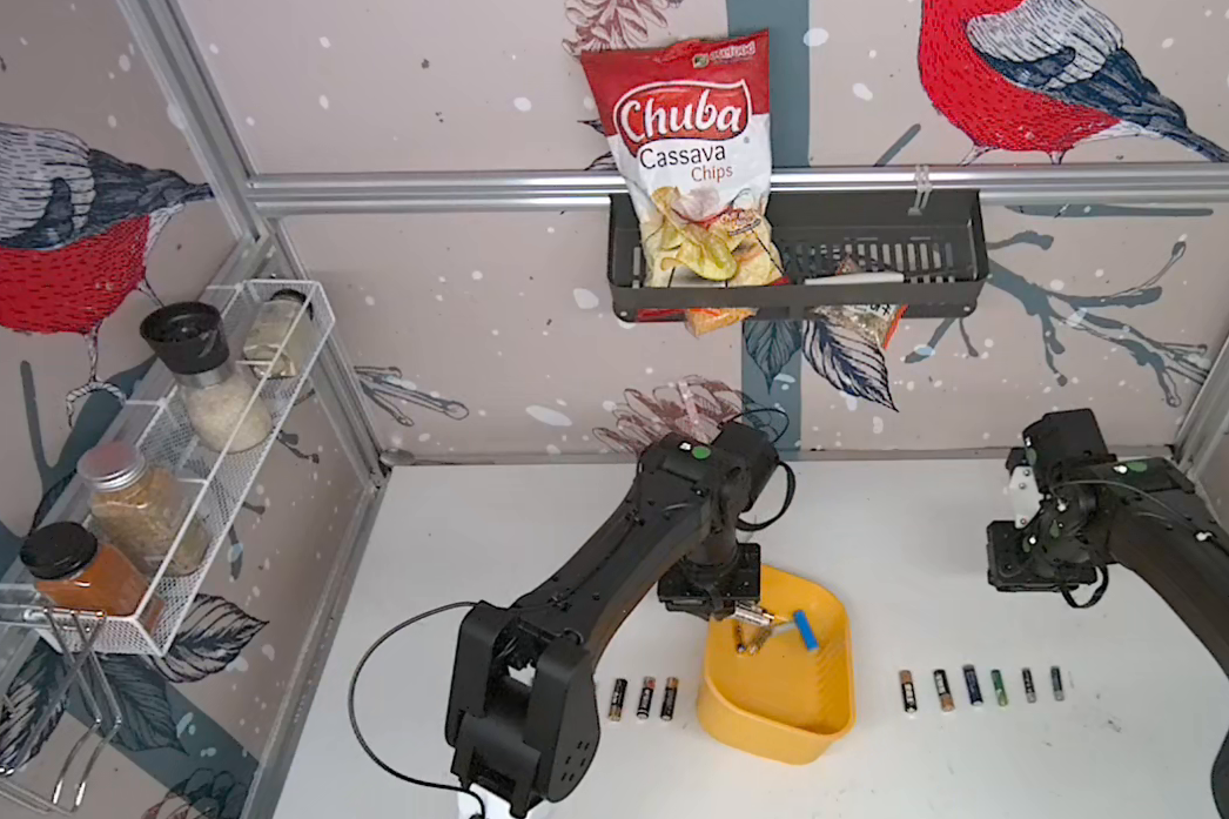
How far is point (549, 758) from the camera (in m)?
0.564
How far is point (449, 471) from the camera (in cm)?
124.8
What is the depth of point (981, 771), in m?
0.934
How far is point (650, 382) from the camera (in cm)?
120.2
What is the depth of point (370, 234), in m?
1.012
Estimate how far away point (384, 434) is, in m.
1.252
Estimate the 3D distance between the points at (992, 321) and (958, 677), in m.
0.479
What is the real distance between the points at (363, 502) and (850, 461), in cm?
71.7
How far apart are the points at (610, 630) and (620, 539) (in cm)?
6.8
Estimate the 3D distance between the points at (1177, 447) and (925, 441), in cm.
37.3
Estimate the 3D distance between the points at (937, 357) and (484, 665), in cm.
83.1
